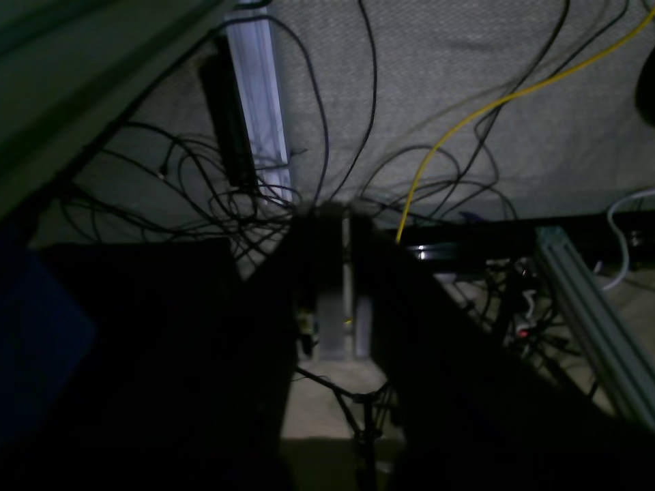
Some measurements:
depth check: the spot at pixel <295, 45> vs the spot at pixel <318, 187>, which is farther -> The spot at pixel <318, 187>
depth of the spot at pixel <220, 168> -> Approx. 0.701 metres
What's the distance between the spot at pixel <385, 211> and the spot at pixel <641, 157>? -> Approx. 0.478 metres
Which object has the greater depth, the spot at pixel <385, 211> or the spot at pixel <619, 36>? -> The spot at pixel <385, 211>
